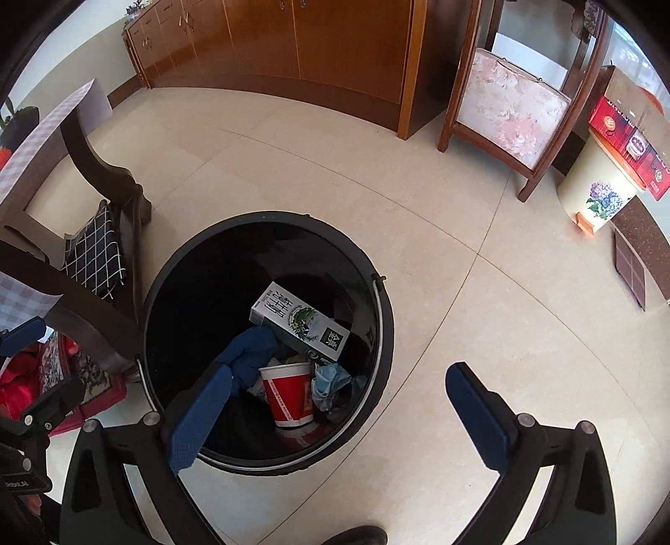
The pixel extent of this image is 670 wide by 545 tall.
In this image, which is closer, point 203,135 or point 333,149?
point 333,149

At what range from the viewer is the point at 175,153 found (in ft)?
2.264

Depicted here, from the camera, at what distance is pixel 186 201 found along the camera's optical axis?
58.3cm

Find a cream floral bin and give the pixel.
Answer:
(599, 188)

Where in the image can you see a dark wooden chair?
(121, 209)

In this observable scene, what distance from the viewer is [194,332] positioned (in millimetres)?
276

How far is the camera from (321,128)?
67.8 cm

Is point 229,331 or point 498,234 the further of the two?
point 498,234

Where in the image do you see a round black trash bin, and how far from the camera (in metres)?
(376, 335), 0.195 metres

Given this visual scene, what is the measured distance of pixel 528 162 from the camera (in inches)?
18.68

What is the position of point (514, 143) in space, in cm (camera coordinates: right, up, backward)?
(45.3, 37.5, -46.7)

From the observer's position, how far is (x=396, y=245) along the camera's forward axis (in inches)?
19.91

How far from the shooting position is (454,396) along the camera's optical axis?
94 millimetres

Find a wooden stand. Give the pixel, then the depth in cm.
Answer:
(494, 151), 51.4 cm

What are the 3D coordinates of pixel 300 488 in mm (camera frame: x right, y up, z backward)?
(-64, -334, -333)

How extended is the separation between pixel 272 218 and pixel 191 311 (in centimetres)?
14.8

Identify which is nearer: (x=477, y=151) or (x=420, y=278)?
(x=420, y=278)

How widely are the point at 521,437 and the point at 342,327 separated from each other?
303 mm

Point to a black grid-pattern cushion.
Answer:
(96,251)

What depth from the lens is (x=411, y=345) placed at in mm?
428

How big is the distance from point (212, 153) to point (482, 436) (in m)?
0.884

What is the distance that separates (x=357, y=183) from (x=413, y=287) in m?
0.286
